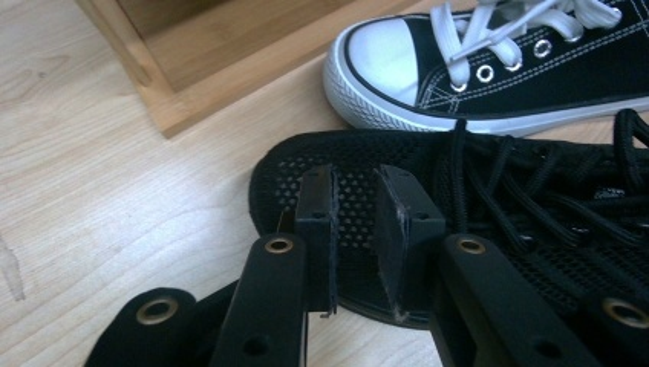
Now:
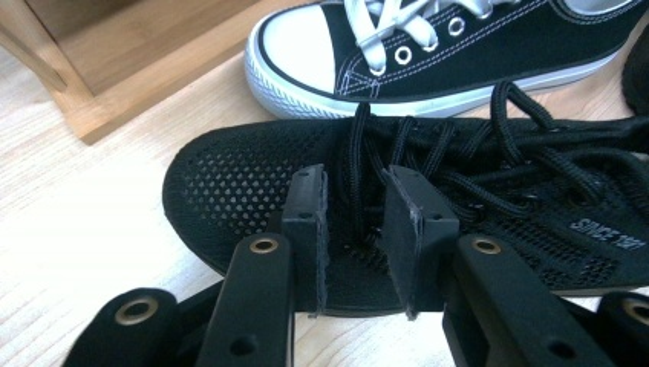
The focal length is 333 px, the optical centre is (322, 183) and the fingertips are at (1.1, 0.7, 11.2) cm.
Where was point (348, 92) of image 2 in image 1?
[428, 106]
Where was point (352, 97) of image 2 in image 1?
[431, 111]
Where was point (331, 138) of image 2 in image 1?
[426, 151]
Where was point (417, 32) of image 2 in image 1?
[502, 52]
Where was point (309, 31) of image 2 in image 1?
[395, 44]
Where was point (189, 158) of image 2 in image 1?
[279, 159]
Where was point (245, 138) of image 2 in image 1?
[335, 144]
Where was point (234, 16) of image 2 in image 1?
[312, 23]
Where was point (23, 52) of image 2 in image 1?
[118, 44]
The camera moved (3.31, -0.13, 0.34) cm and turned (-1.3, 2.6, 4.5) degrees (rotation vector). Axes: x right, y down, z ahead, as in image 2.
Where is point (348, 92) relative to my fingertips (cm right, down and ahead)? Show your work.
Same point in image 1: (428, 106)
Lens distortion: small
With the camera's turn undone = (428, 106) rotated by (1.3, -2.6, -4.5) degrees = (406, 92)
Disparity in x = 406 - 348 = 58 px
Pixels from centre = 406 - 322 = 84 px
Depth = (focal length * move right - pixels from centre * move ahead) / disparity = (333 * 3.31 - 84 * 0.34) / 58 = (1102.23 - 28.56) / 58 = 1073.67 / 58 = 18.5 cm
Right of the camera = (x - centre x) * depth / focal length = (348 - 322) * 18.5 / 333 = 1.4 cm
Down from the camera = (y - centre y) * depth / focal length = (92 - 183) * 18.5 / 333 = -5.1 cm
From the fingertips = (right, down, depth) - fingertips = (1.4, -5.1, 18.5) - (1.1, 0.7, 11.2) = (0.3, -5.8, 7.3) cm
Would closing now pinch that exact spot? no
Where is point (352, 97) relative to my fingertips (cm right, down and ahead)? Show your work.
Same point in image 1: (431, 111)
Lens distortion: small
With the camera's turn undone = (431, 111) rotated by (1.3, -2.6, -4.5) degrees = (409, 96)
Disparity in x = 409 - 352 = 57 px
Pixels from centre = 409 - 322 = 87 px
Depth = (focal length * move right - pixels from centre * move ahead) / disparity = (333 * 3.31 - 87 * 0.34) / 57 = (1102.23 - 29.58) / 57 = 1072.65 / 57 = 18.8 cm
Right of the camera = (x - centre x) * depth / focal length = (352 - 322) * 18.8 / 333 = 1.7 cm
Down from the camera = (y - centre y) * depth / focal length = (97 - 183) * 18.8 / 333 = -4.9 cm
From the fingertips = (right, down, depth) - fingertips = (1.7, -4.9, 18.8) - (1.1, 0.7, 11.2) = (0.6, -5.6, 7.6) cm
Would closing now pinch that exact spot? no
